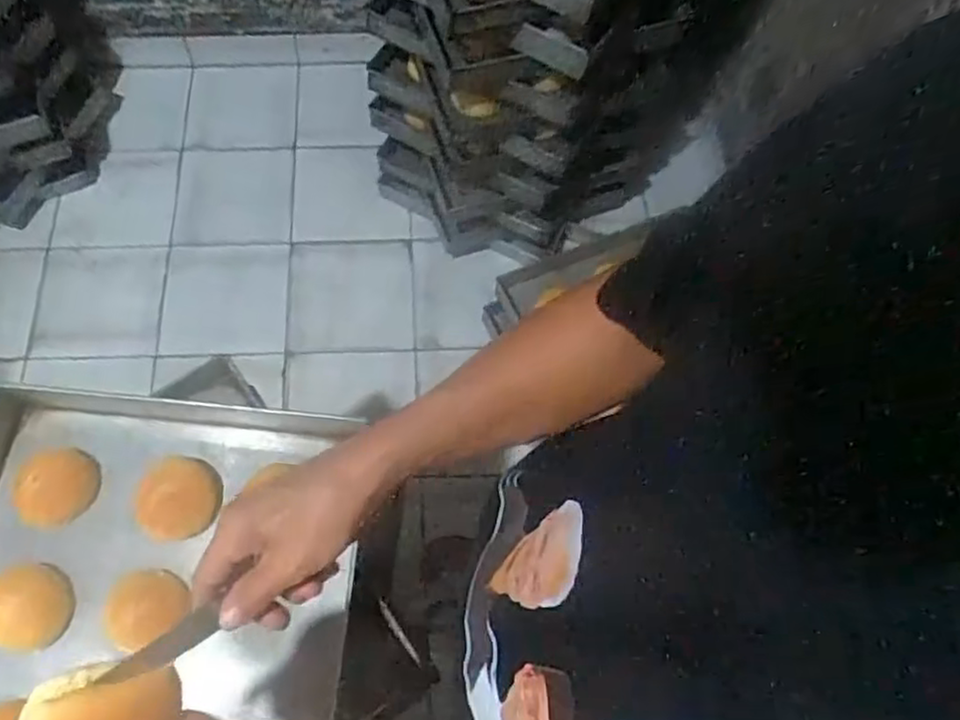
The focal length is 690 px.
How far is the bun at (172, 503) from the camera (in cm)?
79.3
